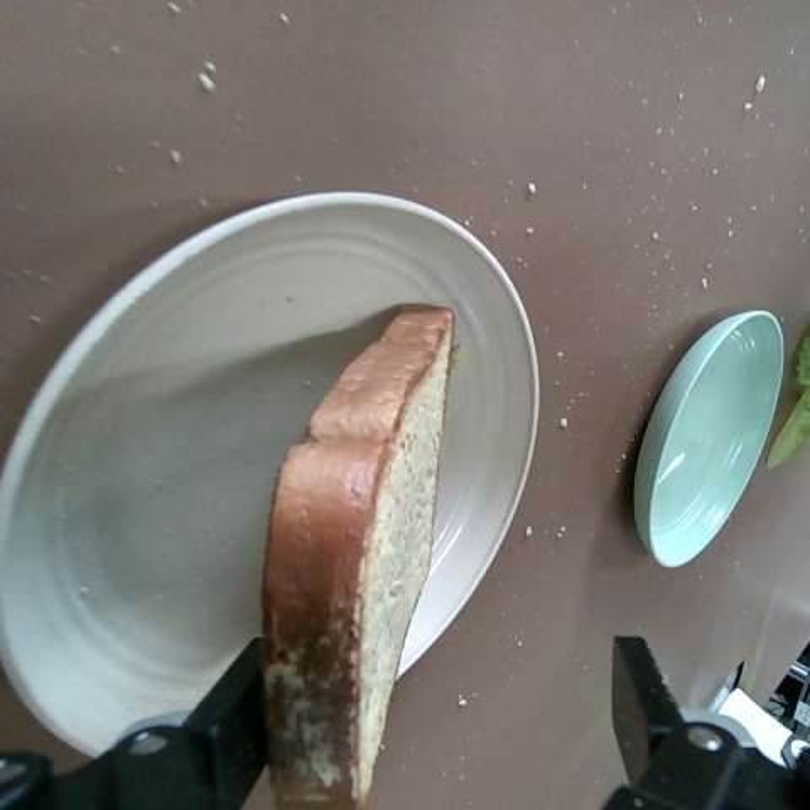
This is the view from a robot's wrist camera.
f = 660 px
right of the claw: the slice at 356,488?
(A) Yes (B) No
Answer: B
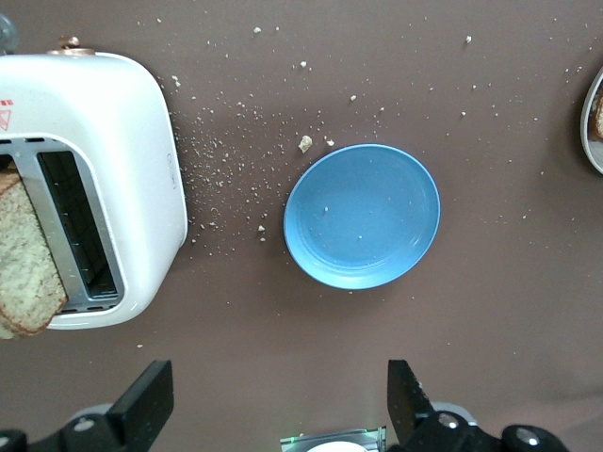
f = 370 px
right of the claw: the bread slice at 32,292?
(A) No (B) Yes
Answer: A
